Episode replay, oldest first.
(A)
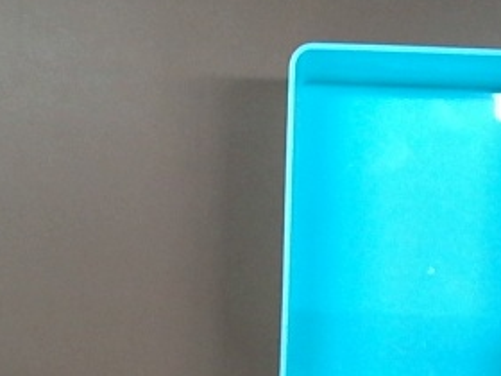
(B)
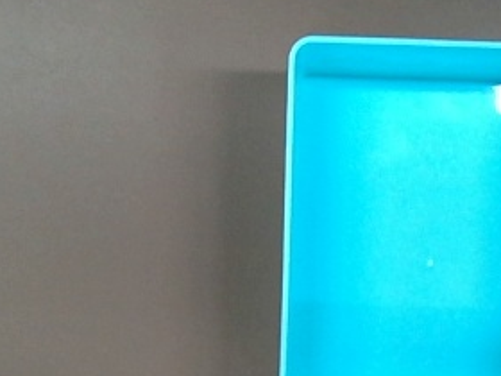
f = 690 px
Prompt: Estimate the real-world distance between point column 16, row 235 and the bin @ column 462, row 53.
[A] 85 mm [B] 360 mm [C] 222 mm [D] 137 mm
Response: B

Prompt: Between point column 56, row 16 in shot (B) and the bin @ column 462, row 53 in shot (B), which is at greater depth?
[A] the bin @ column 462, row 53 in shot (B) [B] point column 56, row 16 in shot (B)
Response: B

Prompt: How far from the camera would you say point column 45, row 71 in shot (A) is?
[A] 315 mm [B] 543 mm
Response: B

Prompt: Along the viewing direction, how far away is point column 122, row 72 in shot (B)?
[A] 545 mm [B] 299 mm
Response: A

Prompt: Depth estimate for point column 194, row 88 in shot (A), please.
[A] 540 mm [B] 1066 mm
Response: A

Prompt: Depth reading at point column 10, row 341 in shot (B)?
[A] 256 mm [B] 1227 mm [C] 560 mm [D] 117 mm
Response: C

